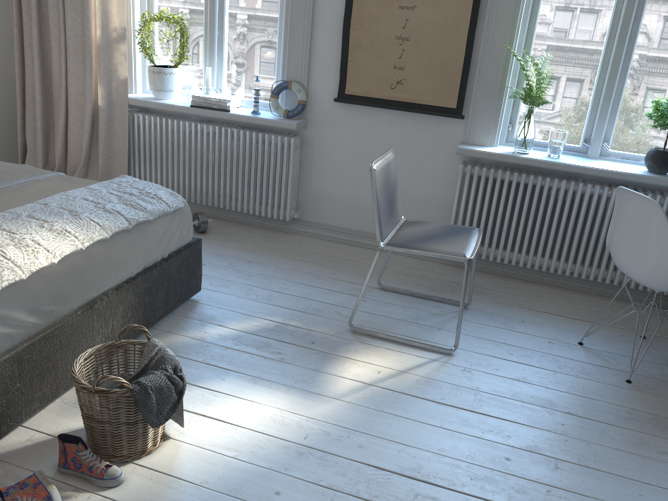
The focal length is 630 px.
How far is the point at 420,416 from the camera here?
7.82 feet

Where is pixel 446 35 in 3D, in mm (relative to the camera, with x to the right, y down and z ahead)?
(626, -1191, 3492)

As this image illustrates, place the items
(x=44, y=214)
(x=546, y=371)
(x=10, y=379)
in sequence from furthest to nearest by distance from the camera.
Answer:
(x=546, y=371), (x=44, y=214), (x=10, y=379)

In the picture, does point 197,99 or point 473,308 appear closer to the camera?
point 473,308

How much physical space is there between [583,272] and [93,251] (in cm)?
263

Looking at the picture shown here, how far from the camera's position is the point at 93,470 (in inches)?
74.8

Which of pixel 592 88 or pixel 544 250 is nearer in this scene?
pixel 592 88

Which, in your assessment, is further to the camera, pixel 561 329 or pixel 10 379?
pixel 561 329

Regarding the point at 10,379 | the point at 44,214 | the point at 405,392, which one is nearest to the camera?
the point at 10,379

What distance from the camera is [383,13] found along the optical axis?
3558mm

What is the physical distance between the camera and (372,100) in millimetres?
3740

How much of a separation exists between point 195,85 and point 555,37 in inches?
90.5

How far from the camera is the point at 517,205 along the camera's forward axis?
356 cm

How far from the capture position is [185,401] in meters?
2.33

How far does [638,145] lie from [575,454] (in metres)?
2.01

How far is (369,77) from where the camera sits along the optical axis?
3.71 m

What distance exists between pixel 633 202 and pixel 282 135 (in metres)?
2.08

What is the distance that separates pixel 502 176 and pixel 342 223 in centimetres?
107

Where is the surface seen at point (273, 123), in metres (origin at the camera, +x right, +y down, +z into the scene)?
(-0.37, -0.77, 3.82)

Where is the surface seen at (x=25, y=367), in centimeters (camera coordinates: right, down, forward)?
(-101, 38, 203)

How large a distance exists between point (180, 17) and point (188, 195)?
1.13 m

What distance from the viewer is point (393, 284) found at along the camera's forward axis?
11.6 ft

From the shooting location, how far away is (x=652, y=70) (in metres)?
3.38
